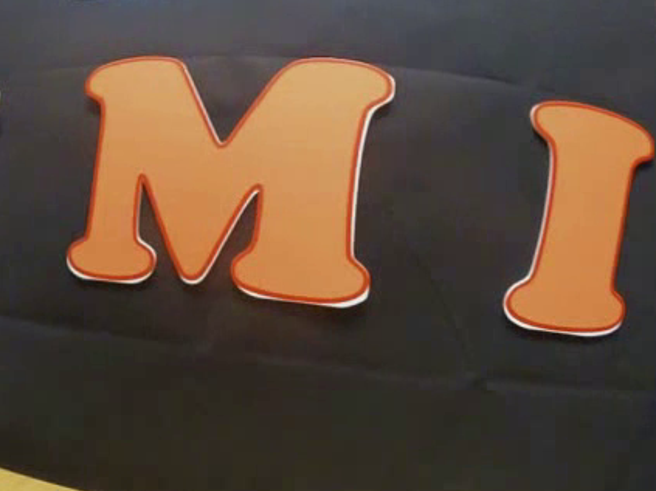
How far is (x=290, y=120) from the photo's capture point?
0.543 metres

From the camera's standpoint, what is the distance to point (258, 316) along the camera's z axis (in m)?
0.555

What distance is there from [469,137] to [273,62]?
0.242m

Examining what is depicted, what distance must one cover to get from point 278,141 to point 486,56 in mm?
270

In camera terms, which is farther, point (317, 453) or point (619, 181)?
point (317, 453)

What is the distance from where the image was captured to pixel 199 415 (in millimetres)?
574

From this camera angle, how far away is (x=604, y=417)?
1.738ft

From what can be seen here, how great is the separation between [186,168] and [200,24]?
226 mm

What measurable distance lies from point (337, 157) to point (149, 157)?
0.219 m

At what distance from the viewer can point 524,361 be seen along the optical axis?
53.6cm

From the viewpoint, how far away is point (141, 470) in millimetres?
594

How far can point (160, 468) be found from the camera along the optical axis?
0.591 meters

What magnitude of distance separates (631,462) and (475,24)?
0.674m

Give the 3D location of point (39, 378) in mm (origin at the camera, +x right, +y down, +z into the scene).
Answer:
(-404, 193, 586)

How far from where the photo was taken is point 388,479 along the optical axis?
56.5 centimetres

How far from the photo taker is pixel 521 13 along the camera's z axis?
534 millimetres

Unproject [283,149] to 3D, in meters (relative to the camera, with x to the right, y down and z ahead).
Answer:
(-0.048, -0.122, 0.542)

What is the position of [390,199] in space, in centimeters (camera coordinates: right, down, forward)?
(6.7, -5.9, 53.7)

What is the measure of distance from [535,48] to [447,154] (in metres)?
0.205
